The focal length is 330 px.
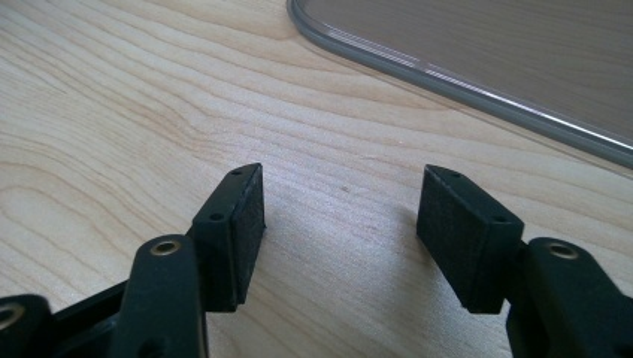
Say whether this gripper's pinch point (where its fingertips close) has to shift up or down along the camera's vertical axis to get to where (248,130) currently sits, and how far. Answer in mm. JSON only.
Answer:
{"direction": "up", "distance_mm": 25}

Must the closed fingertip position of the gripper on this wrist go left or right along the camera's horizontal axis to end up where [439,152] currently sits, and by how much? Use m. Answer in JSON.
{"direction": "right", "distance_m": 0.038}

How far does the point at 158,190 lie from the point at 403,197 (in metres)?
0.086

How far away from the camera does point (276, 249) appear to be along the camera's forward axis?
0.339 feet

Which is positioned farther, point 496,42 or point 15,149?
point 496,42

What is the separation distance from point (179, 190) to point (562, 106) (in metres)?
0.154

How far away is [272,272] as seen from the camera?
0.100 meters

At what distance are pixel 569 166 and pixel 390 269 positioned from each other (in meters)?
0.080

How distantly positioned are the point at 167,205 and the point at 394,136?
8.7 cm

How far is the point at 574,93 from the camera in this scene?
0.446 ft

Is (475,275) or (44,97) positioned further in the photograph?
(44,97)

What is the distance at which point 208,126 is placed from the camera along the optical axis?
0.420 feet

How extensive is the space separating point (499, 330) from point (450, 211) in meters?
0.043

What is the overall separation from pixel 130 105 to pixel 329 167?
8.7 centimetres

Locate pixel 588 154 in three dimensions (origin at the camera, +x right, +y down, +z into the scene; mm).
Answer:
(104, -9, 122)

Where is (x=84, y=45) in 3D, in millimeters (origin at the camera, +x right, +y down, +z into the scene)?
(-109, -63, 152)

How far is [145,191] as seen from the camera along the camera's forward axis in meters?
0.113

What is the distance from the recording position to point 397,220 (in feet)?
0.356

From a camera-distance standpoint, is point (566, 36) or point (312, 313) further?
point (566, 36)

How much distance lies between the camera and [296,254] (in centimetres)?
10.3

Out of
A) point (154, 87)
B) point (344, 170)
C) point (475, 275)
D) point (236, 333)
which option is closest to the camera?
point (475, 275)

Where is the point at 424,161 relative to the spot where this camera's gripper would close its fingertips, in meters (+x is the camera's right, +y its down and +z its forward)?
(0.031, -0.013, 0.008)

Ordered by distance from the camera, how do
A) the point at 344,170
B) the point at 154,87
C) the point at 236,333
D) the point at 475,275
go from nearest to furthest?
the point at 475,275 → the point at 236,333 → the point at 344,170 → the point at 154,87

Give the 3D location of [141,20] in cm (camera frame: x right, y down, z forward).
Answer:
(-8.8, -8.0, 16.1)

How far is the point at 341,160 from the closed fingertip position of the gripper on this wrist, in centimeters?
1.6

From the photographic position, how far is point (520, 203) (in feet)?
0.367

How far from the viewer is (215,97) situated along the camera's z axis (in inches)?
5.34
